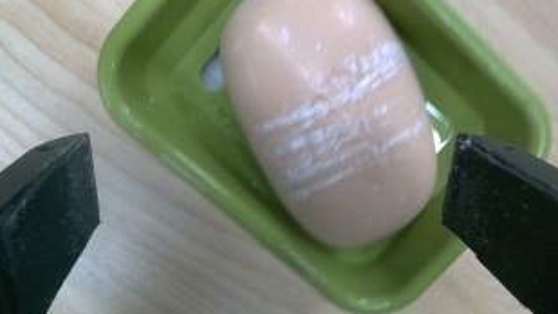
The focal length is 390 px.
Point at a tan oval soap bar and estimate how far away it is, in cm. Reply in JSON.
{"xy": [327, 98], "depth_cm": 11.0}
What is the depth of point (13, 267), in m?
0.063
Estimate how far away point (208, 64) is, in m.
0.140
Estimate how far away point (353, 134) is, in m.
0.113
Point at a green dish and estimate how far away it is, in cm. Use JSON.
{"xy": [174, 114], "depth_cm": 13.4}
